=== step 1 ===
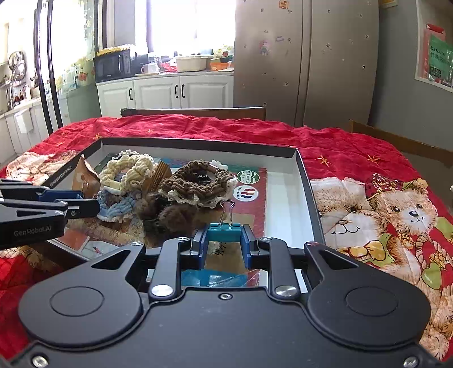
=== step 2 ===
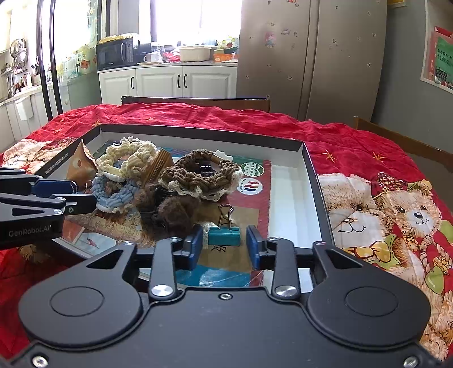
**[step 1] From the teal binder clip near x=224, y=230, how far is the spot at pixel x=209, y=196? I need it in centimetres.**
Roughly 4.9 centimetres in a straight line.

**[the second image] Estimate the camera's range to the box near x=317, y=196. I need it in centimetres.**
About 18.2 centimetres from the camera.

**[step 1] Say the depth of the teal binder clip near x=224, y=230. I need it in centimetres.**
It's roughly 12.4 centimetres from the lens.

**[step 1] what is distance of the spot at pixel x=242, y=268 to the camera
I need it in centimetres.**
16.2 centimetres from the camera.

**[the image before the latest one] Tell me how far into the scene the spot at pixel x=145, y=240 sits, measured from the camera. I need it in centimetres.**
The spot at pixel x=145, y=240 sits about 18.4 centimetres away.

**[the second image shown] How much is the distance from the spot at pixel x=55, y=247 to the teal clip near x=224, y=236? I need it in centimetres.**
About 14.0 centimetres, straight-line.

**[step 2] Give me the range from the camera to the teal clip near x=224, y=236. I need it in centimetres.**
The teal clip near x=224, y=236 sits about 16.7 centimetres away.

